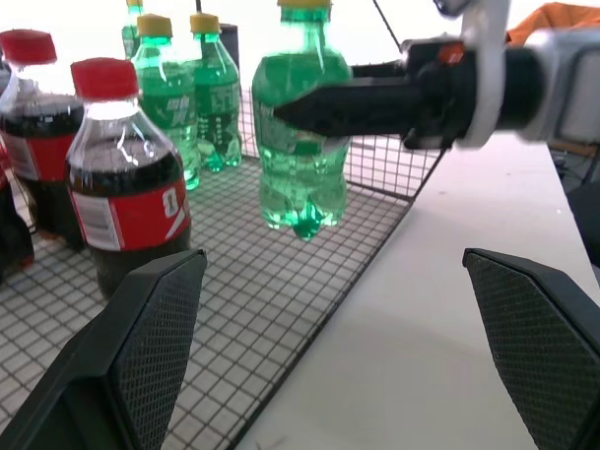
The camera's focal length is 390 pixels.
Quick one: depth of the bottle at (302, 134)? Answer in metres. Round it. Tell me briefly. (Use 'not visible' if it's out of view.) -> Close to 0.23 m.
What depth would a depth sensor at the camera report for point (462, 115)? Answer in metres. Round it. Tell me briefly. -> Looks like 0.20 m.
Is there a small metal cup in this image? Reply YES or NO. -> NO
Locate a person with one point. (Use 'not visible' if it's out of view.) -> not visible
Point (1, 123) to point (310, 67), how far? Answer in metres. Round it. Answer in a sentence. -> It comes to 0.21 m.
